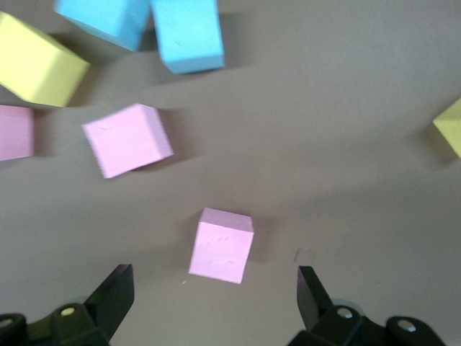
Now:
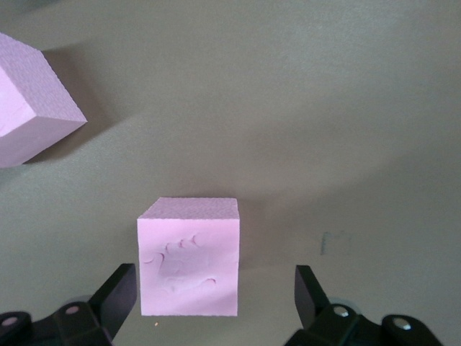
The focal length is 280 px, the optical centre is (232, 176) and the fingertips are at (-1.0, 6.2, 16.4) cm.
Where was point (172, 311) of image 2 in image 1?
[206, 274]
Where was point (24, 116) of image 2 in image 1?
[155, 158]
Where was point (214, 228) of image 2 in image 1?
[239, 235]
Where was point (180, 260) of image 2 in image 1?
[217, 248]
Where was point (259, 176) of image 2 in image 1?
[266, 206]
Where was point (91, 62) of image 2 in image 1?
[184, 120]
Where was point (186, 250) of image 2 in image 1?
[222, 243]
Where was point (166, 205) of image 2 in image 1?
[211, 214]
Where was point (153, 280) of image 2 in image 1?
[200, 255]
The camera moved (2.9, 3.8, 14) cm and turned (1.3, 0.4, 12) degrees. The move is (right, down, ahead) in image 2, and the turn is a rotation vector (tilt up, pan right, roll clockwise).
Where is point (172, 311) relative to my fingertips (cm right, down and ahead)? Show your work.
Same point in image 1: (206, 274)
Lens distortion: small
Without the rotation = (206, 274) rotated by (-1.3, -0.4, -12) degrees = (226, 285)
Parallax in x = 226 − 172 = 54 px
Pixels from centre = 226 − 232 = -6 px
Depth = (focal length × move right − pixels from centre × move ahead) ÷ parallax = (280 × 2.9 − (-6) × 14) ÷ 54 = (812 − (-84)) ÷ 54 = 896 ÷ 54 = 16.6 cm
Right of the camera = (x − centre x) × depth ÷ focal length = (172 − 232) × 16.6 ÷ 280 = -3.6 cm
Down from the camera = (y − centre y) × depth ÷ focal length = (311 − 176) × 16.6 ÷ 280 = 8.0 cm
From the fingertips = (right, down, depth) − fingertips = (-3.6, 8.0, 16.6) − (-1.0, 6.2, 16.4) = (-2.6, 1.8, 0.2) cm
Between the fingers? maybe
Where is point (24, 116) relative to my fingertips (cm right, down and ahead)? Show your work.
Same point in image 1: (155, 158)
Lens distortion: small
Without the rotation = (155, 158) rotated by (-1.3, -0.4, -12) degrees = (152, 181)
Parallax in x = 152 − 24 = 128 px
Pixels from centre = 152 − 232 = -80 px
Depth = (focal length × move right − pixels from centre × move ahead) ÷ parallax = (280 × 2.9 − (-80) × 14) ÷ 128 = (812 − (-1120)) ÷ 128 = 1932 ÷ 128 = 15.1 cm
Right of the camera ≈ -11.4 cm
Down from the camera ≈ -3.3 cm
From the fingertips = (right, down, depth) − fingertips = (-11.4, -3.3, 15.1) − (-1.0, 6.2, 16.4) = (-10.4, -9.5, -1.3) cm
Between the fingers? no
